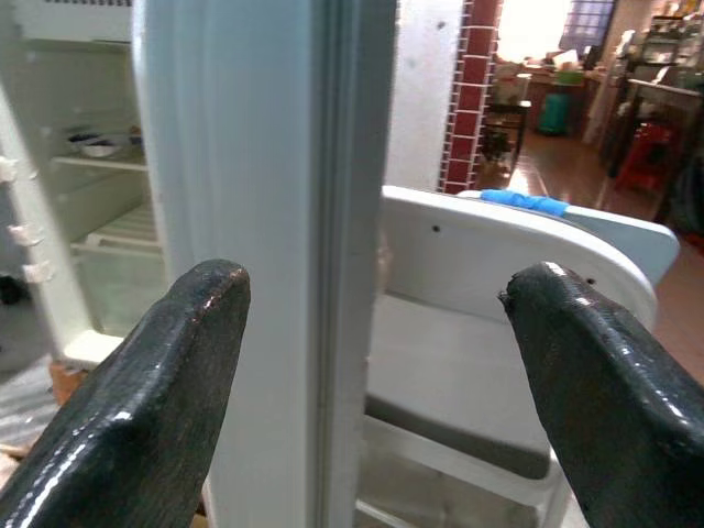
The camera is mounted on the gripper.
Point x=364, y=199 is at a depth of 24.2 cm.
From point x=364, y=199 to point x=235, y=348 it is 15.8 cm.
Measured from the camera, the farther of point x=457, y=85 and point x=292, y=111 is point x=457, y=85.
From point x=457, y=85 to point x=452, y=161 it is 14.6 cm.
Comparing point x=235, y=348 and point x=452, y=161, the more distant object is point x=452, y=161.
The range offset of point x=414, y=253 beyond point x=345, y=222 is 22.7 cm.
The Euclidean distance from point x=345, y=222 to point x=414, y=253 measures 23.8 cm.
